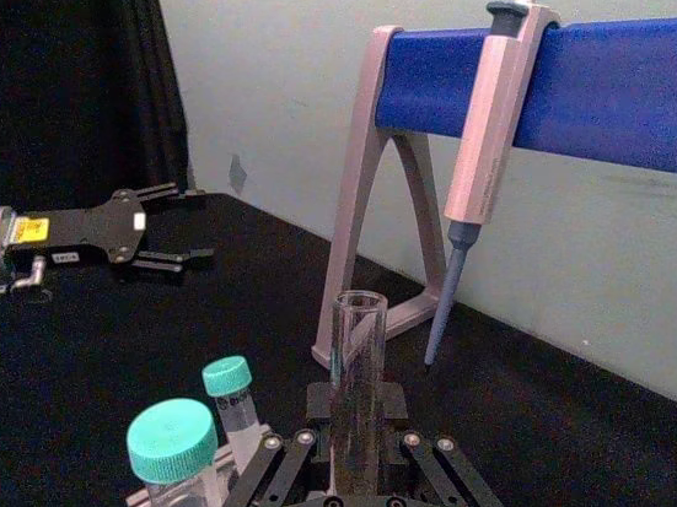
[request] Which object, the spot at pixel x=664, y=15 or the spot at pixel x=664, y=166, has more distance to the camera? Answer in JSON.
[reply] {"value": "spot at pixel x=664, y=15"}
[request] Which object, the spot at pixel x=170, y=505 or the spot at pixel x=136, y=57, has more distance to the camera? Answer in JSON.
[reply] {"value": "spot at pixel x=136, y=57"}
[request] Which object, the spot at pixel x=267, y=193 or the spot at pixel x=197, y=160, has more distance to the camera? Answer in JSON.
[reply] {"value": "spot at pixel x=197, y=160"}
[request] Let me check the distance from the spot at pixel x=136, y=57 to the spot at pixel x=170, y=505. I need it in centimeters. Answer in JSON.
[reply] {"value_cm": 90.3}
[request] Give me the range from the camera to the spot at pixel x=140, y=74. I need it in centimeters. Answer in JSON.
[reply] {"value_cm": 90.8}
